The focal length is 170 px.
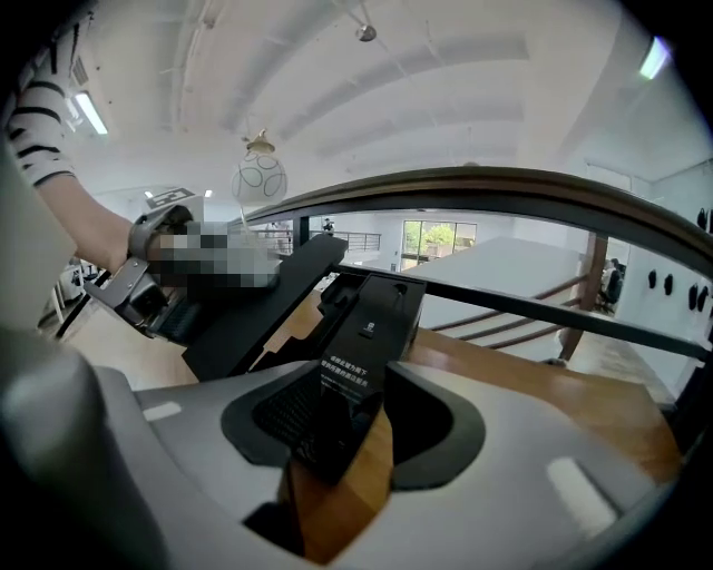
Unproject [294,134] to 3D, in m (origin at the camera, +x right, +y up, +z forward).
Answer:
(-1.581, 4.085, 3.695)

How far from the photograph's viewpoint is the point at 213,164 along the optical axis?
3.04m

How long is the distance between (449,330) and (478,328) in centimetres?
31.5

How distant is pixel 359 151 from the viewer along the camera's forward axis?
4.51 meters

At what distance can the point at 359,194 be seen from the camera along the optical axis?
1.304ft

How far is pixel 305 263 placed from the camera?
0.509 feet

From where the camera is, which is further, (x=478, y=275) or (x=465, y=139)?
(x=465, y=139)

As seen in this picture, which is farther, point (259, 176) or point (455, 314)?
point (455, 314)

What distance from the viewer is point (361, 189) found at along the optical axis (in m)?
0.39

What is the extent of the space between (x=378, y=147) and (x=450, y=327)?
515.5cm

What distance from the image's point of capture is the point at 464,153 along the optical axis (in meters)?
3.65

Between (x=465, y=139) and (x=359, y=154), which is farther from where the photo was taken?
(x=359, y=154)

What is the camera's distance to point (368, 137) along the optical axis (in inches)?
151.99

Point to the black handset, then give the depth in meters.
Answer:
(251, 307), 0.123 meters

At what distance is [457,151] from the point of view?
12.086 ft

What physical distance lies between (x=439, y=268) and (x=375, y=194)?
1608 mm

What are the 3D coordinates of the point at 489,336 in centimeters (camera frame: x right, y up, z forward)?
(146.1, -59.3, 145.4)

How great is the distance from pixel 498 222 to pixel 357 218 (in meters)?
5.65
